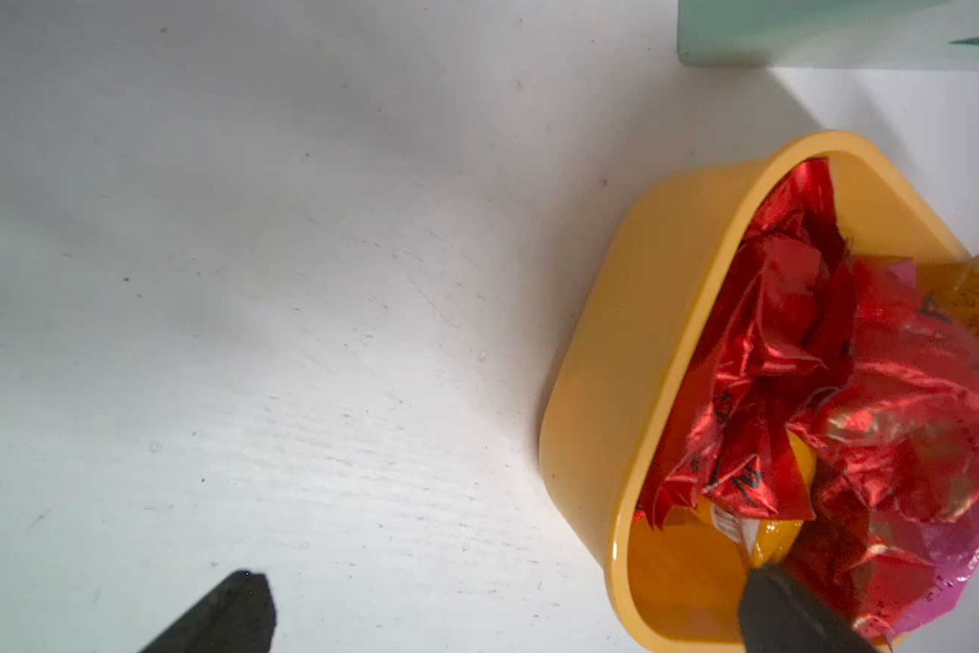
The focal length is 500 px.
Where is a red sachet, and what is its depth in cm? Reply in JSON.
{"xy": [769, 355], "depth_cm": 13.2}
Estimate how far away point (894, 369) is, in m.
0.134
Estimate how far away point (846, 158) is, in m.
0.155
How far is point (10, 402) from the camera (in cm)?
12.3
